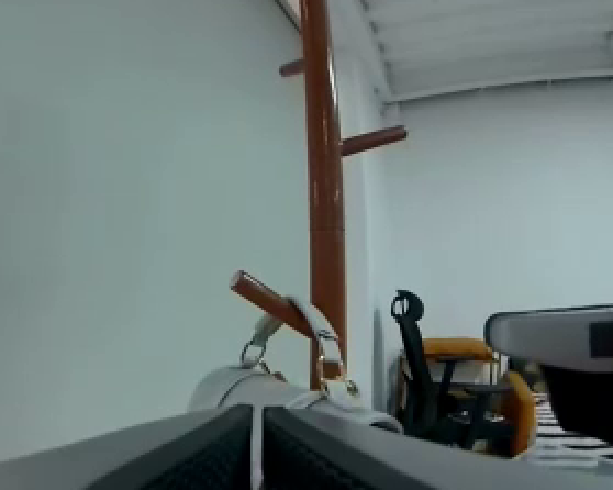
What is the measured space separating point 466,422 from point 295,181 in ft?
5.326

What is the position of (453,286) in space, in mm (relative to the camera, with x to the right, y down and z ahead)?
(1153, 321, 2541)

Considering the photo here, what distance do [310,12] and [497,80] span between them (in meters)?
2.862

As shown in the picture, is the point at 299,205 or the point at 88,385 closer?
the point at 88,385

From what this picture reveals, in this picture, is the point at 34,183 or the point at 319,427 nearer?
the point at 319,427

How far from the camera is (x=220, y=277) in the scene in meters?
0.945

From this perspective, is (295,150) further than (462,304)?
No

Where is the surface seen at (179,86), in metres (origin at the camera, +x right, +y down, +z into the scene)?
(-0.331, -0.430, 0.796)

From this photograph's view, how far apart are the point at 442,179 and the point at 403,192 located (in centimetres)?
33.7

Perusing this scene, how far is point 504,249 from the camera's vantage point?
242.7 centimetres

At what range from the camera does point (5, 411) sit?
14.19 inches

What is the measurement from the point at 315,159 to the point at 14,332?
525 millimetres

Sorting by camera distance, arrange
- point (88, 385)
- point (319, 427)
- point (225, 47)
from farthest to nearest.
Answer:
point (225, 47), point (88, 385), point (319, 427)

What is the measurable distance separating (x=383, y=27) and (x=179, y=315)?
94.20 inches

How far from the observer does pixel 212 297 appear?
35.50 inches

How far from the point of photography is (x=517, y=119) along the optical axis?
2459mm

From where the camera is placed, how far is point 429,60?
2.535m

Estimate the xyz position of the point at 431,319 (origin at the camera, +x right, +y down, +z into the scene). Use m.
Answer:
(0.996, 0.583, 2.571)

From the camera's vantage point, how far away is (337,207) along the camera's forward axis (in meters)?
0.304

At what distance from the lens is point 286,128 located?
1457 millimetres

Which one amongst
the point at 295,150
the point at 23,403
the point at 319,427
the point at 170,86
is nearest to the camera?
the point at 319,427

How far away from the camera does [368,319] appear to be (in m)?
1.739

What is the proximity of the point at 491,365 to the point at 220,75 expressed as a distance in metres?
2.499
